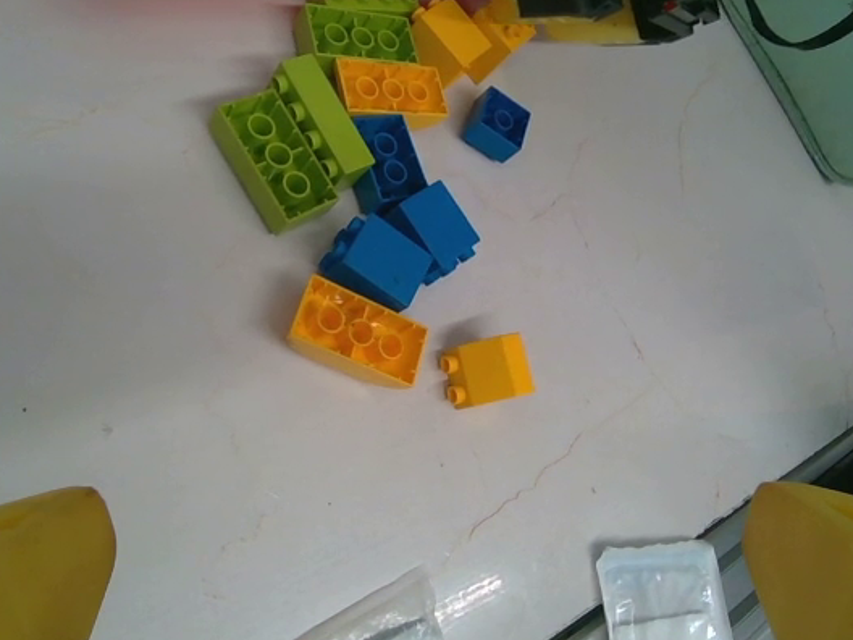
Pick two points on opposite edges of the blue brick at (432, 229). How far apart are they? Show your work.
Real size: about 4.2 cm
Edge pixels: (412, 195), (456, 267)
Size in the image = sqrt((456 - 412)^2 + (267 - 195)^2) = 84 px
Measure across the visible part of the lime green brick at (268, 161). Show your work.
Real size: about 3.7 cm
Edge pixels: (240, 179), (305, 139)
Size in the image = sqrt((305 - 240)^2 + (179 - 139)^2) = 76 px
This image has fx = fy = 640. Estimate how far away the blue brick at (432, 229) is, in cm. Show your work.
Depth = focal length * real size / size in the image = 640 * 4.2 / 84 = 32.0 cm
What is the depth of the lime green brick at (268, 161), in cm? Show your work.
Depth = focal length * real size / size in the image = 640 * 3.7 / 76 = 31.2 cm
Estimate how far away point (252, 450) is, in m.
0.275
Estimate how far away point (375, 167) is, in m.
0.330
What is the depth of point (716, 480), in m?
0.412
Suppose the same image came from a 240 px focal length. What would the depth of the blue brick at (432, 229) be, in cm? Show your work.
Depth = focal length * real size / size in the image = 240 * 4.2 / 84 = 12.0 cm
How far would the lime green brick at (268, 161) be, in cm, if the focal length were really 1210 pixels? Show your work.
Depth = focal length * real size / size in the image = 1210 * 3.7 / 76 = 58.9 cm
